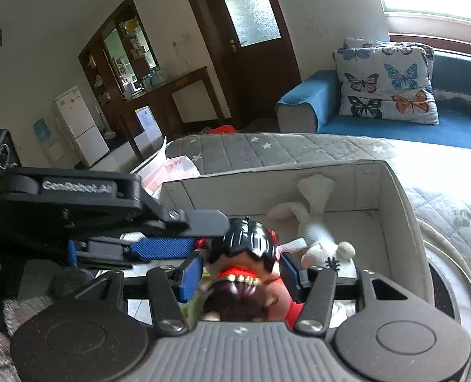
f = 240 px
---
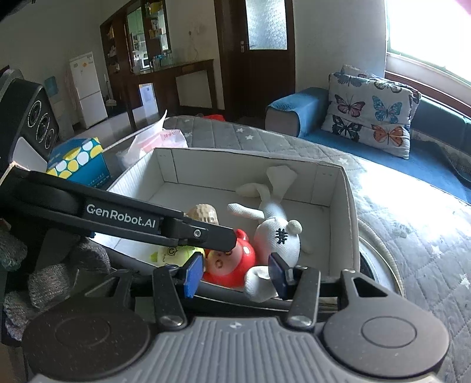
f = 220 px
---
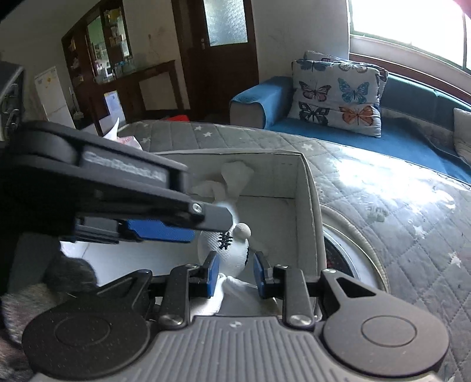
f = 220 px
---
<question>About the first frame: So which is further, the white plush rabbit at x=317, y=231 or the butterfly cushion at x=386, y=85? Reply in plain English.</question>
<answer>Checking the white plush rabbit at x=317, y=231 against the butterfly cushion at x=386, y=85, the farther from the camera turns out to be the butterfly cushion.</answer>
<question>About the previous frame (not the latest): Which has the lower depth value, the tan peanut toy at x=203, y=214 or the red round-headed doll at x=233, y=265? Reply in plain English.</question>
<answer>Of the red round-headed doll at x=233, y=265 and the tan peanut toy at x=203, y=214, the one nearer the lens is the red round-headed doll.</answer>
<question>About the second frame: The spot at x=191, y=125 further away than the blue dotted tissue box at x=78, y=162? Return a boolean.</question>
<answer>true</answer>
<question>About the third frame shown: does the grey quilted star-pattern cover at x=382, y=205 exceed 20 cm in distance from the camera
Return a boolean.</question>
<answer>true</answer>
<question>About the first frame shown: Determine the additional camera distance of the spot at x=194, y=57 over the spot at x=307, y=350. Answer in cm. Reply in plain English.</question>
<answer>With the spot at x=307, y=350 set to zero depth, the spot at x=194, y=57 sits at 208.9 cm.</answer>
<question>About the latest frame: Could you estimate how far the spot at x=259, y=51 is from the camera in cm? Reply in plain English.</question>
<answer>The depth of the spot at x=259, y=51 is 151.1 cm.</answer>
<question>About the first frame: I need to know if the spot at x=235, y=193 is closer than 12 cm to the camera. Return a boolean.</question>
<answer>false</answer>
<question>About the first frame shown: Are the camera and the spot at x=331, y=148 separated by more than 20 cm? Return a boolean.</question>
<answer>true</answer>
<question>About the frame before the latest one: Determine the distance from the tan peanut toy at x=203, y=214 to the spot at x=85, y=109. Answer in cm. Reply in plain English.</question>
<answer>The direct distance between the tan peanut toy at x=203, y=214 and the spot at x=85, y=109 works out to 418.0 cm.</answer>
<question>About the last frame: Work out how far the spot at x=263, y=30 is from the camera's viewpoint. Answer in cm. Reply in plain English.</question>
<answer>Along the camera's viewing axis, the spot at x=263, y=30 is 136.5 cm out.</answer>
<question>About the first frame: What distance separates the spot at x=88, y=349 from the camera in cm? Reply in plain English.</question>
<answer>The spot at x=88, y=349 appears at a camera distance of 3.9 cm.</answer>
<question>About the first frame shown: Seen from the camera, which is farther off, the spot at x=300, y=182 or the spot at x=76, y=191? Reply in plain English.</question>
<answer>Measured from the camera, the farther of the spot at x=300, y=182 and the spot at x=76, y=191 is the spot at x=300, y=182.</answer>
